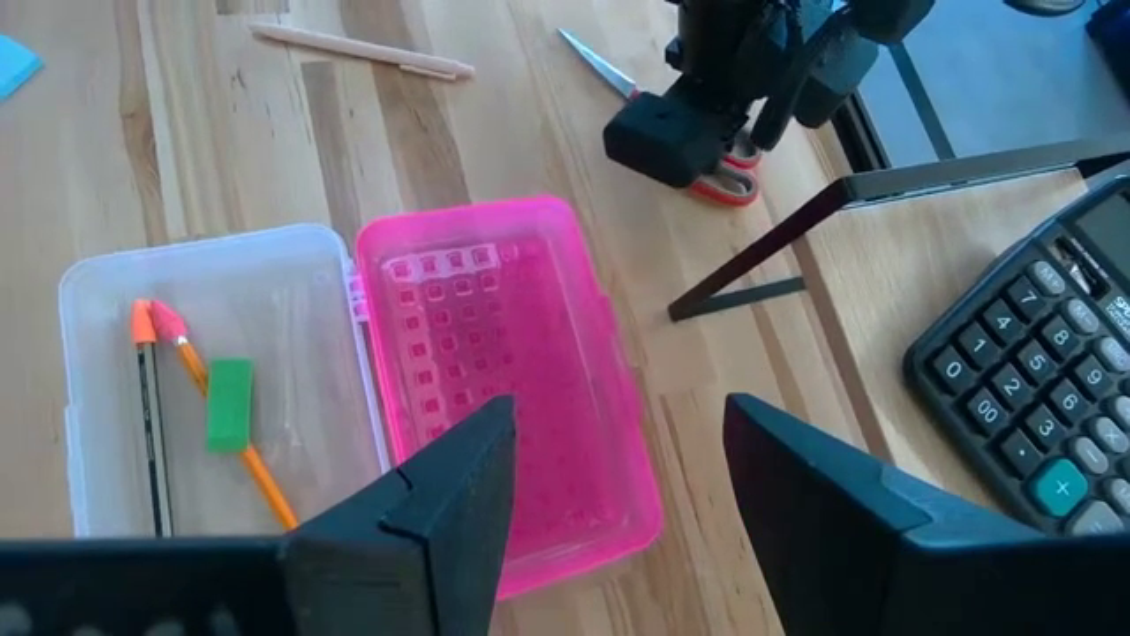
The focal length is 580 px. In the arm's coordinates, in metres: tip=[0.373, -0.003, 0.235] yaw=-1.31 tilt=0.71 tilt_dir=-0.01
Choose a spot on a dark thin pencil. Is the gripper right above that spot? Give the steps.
Dark thin pencil: pixel (149, 424)
Going straight down, the gripper lands at: (498, 482)
Gap right in the image ≈ -0.184 m
Gap up in the image ≈ 0.024 m
Image right, in the arm's axes = (cos(yaw), sin(yaw)) = (cos(-1.31), sin(-1.31)) = (0.258, -0.966)
Image up, in the arm's axes = (-sin(yaw), cos(yaw)) = (0.966, 0.258)
Move = gap right × image right + gap up × image up = -0.184 × (0.258, -0.966) + 0.024 × (0.966, 0.258) = (-0.024, 0.184) m
Goal = tip + move = (0.373, -0.003) + (-0.024, 0.184) = (0.349, 0.181) m
Distance to move = √((-0.024)² + 0.184²) = 0.186 m
Lined up (within 0.02 m)? 0.186 ≥ 0.02, so no
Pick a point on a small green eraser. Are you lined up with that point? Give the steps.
Small green eraser: pixel (228, 405)
Going straight down, the gripper lands at: (498, 482)
Gap right in the image ≈ -0.143 m
Gap up in the image ≈ 0.034 m
Image right, in the arm's axes = (cos(yaw), sin(yaw)) = (cos(-1.31), sin(-1.31)) = (0.258, -0.966)
Image up, in the arm's axes = (-sin(yaw), cos(yaw)) = (0.966, 0.258)
Move = gap right × image right + gap up × image up = -0.143 × (0.258, -0.966) + 0.034 × (0.966, 0.258) = (-0.004, 0.147) m
Goal = tip + move = (0.373, -0.003) + (-0.004, 0.147) = (0.369, 0.144) m
Distance to move = √((-0.004)² + 0.147²) = 0.147 m
Lined up (within 0.02 m)? 0.147 ≥ 0.02, so no
